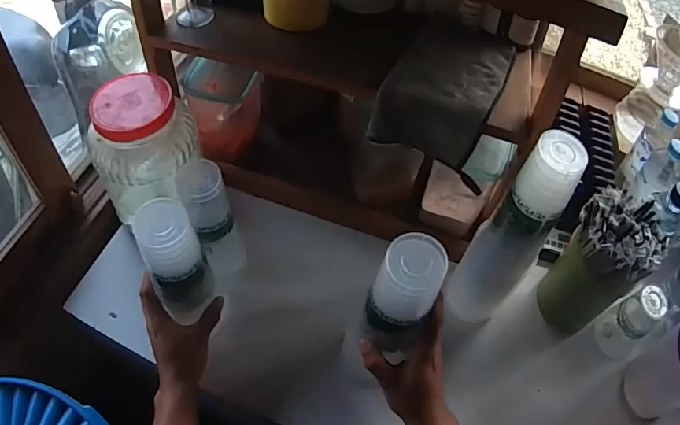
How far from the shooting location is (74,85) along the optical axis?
53.36 inches

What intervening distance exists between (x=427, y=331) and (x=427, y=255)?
0.117m

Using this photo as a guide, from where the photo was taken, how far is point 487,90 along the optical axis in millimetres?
557

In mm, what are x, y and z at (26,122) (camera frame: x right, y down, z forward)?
(-414, -113, 540)

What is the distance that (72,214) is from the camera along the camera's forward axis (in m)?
0.674

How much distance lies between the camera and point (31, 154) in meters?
0.572

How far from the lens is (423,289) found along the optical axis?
0.436m

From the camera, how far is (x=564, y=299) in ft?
2.095

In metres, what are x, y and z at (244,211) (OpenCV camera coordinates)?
(-0.147, -0.001, 0.738)

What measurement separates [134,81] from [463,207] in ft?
1.626

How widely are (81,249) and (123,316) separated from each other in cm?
13.8

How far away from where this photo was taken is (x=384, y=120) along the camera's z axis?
1.845 feet

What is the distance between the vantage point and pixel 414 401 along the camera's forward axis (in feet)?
1.664

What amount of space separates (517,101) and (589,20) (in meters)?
0.178

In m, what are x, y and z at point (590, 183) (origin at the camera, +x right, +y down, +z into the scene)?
(0.404, -0.031, 0.703)

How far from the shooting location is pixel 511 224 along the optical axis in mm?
522
